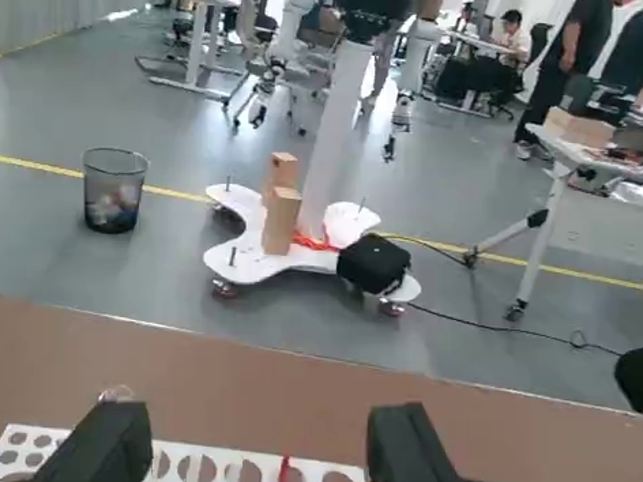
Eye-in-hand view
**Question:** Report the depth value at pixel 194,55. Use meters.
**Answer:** about 4.28 m

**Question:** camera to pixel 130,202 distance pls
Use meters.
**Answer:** about 2.10 m

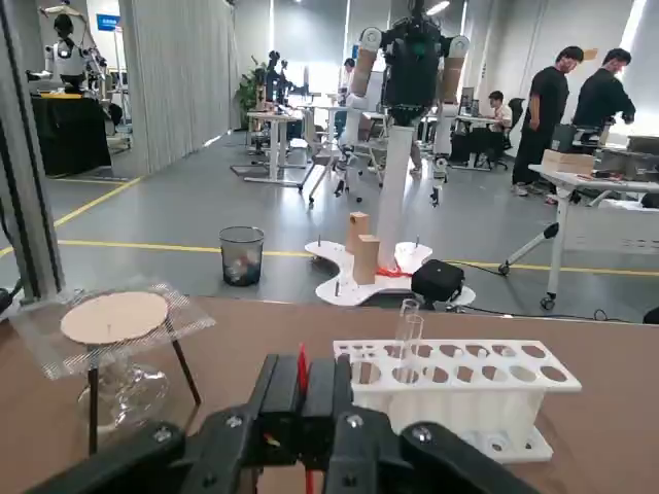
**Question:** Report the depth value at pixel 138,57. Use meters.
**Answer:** about 4.01 m

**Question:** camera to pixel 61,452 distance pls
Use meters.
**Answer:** about 0.36 m

